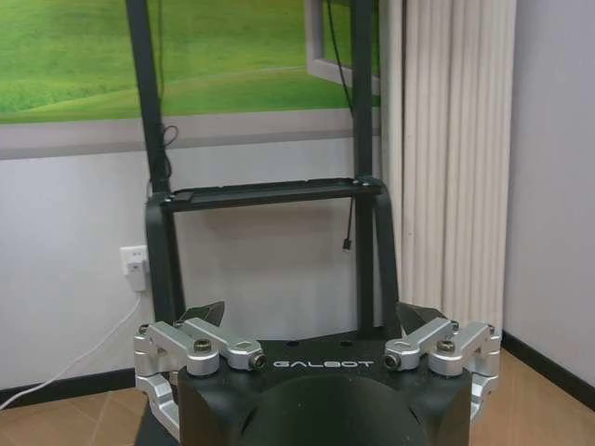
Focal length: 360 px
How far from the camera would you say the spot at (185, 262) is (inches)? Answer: 41.2 in
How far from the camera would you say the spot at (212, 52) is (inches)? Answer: 37.1 in
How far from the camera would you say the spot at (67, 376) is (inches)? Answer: 41.2 in
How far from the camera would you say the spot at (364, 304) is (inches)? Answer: 40.8 in
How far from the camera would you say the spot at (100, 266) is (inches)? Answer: 39.3 in
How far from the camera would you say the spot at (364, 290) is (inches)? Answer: 40.4 in
